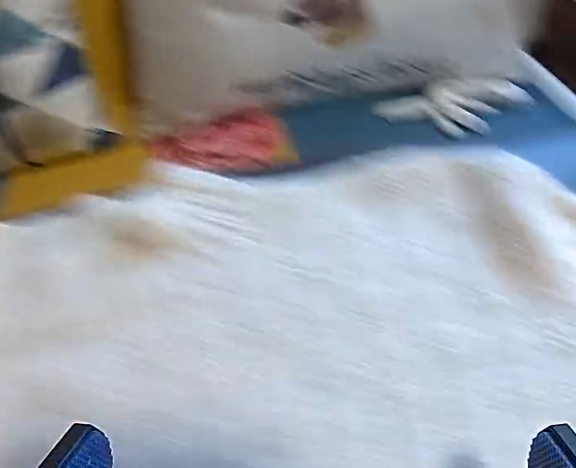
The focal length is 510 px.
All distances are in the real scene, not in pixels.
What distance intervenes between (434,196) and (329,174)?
0.05m

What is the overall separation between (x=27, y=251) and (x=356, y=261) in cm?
15.5

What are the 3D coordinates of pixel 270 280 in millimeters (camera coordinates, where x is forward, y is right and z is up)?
(199, -7, -18)

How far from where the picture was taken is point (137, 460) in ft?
0.51

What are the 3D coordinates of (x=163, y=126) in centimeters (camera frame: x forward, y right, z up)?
(63.5, -16.0, 14.0)

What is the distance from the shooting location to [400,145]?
59.2 cm

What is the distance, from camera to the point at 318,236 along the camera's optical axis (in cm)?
21.1

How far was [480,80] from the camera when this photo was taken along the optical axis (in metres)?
0.65

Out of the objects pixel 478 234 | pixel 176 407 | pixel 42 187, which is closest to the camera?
pixel 176 407

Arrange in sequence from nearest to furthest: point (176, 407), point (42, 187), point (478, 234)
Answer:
point (176, 407), point (478, 234), point (42, 187)

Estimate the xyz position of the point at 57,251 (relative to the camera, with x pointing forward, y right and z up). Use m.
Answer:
(0.220, -0.107, -0.006)

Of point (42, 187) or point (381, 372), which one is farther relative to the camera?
point (42, 187)

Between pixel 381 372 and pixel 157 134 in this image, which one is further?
pixel 157 134

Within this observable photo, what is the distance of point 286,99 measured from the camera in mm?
633

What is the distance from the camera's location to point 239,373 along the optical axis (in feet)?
0.57

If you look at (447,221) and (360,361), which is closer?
(360,361)

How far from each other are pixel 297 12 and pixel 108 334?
0.49m

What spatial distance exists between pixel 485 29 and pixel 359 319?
58.3cm

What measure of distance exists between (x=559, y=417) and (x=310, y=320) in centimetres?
9.7

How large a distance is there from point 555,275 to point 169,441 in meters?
0.16

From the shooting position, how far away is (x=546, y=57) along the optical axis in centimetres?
115.0

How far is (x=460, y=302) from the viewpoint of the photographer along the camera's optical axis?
18.2 centimetres

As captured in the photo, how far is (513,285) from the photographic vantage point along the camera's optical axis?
18.2cm
